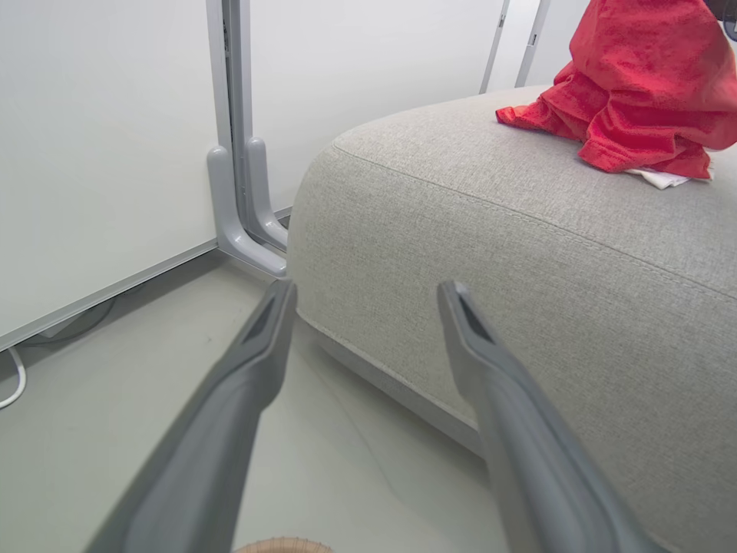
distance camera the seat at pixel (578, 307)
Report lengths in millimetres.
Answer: Looking through the camera, the seat at pixel (578, 307) is about 272 mm away.
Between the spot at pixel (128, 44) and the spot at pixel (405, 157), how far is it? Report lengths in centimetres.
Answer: Straight-line distance, the spot at pixel (405, 157) to the spot at pixel (128, 44): 37.2 cm.
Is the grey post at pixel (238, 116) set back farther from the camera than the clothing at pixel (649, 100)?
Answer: yep
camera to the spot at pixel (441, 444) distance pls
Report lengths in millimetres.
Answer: The spot at pixel (441, 444) sits 497 mm from the camera.
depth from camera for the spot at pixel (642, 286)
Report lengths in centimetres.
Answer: The range from the camera to the spot at pixel (642, 286) is 25.3 cm.
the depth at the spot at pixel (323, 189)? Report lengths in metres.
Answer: The camera is separated from the spot at pixel (323, 189) by 0.395 m.
